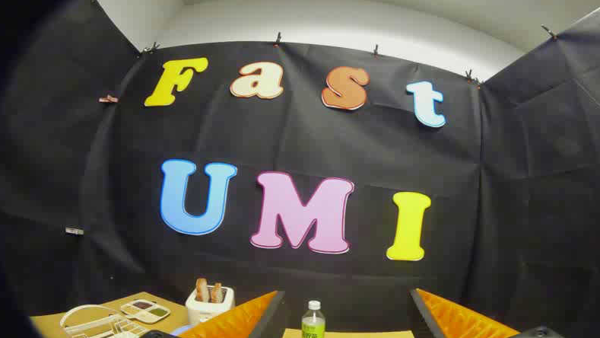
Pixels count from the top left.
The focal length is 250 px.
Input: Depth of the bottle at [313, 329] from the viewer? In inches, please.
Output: 19.0 inches
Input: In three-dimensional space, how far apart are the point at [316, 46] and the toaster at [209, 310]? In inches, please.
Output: 49.0 inches
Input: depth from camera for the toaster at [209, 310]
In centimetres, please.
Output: 50.2 centimetres
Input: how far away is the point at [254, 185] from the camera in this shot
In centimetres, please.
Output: 88.7 centimetres
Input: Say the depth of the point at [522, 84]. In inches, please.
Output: 28.8 inches
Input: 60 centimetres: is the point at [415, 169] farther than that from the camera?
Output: yes
